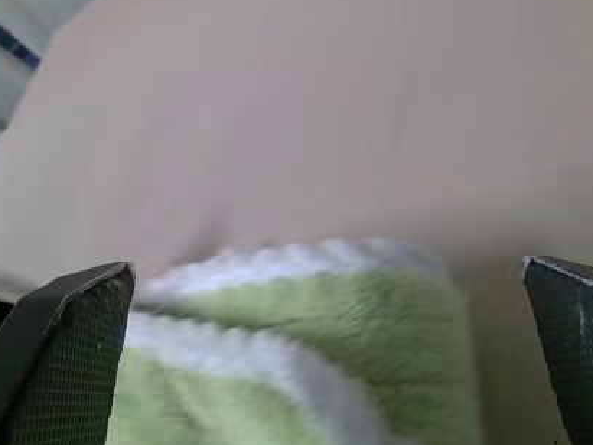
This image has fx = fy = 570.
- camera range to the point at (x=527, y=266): 10.0 cm.
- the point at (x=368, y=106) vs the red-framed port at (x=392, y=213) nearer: Can't see any red-framed port.
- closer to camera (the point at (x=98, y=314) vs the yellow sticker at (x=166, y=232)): Not in this picture.
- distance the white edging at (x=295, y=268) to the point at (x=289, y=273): 0.2 cm.
